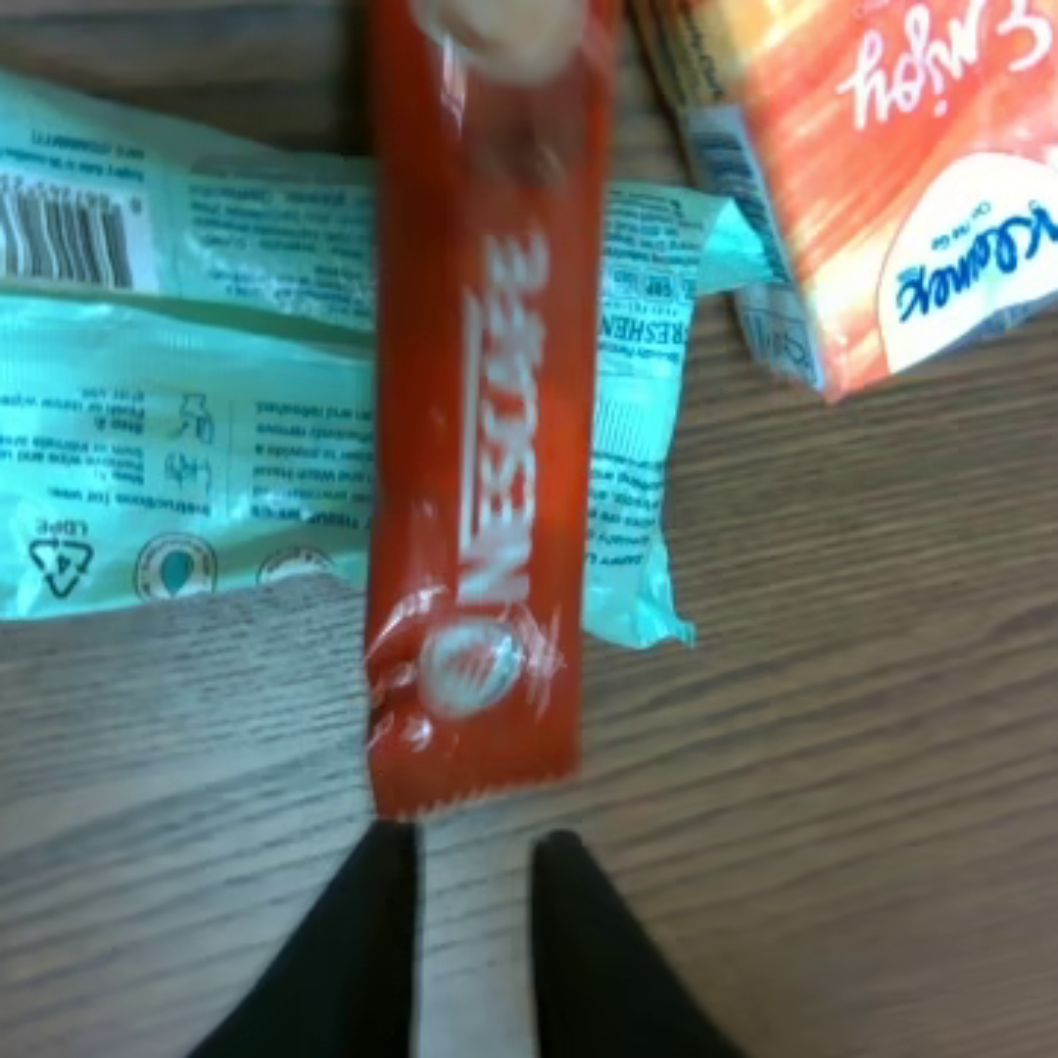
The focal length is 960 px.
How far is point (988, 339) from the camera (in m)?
0.178
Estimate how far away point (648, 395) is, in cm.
13.0
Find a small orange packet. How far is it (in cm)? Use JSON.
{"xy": [492, 69], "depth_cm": 10.8}
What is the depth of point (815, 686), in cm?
20.7
